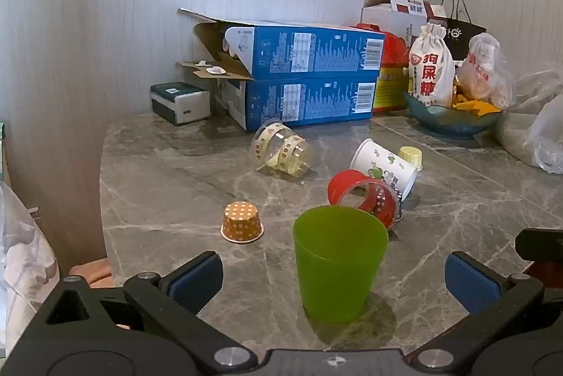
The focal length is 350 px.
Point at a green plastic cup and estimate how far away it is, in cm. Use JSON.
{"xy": [339, 243], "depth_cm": 29.4}
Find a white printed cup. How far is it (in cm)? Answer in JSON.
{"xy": [375, 161], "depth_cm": 46.4}
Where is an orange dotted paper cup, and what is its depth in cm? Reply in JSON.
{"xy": [241, 224], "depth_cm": 36.3}
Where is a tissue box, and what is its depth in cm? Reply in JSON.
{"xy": [183, 102], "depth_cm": 65.9}
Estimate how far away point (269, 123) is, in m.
0.509
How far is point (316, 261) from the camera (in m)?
0.243
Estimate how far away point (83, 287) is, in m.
0.077
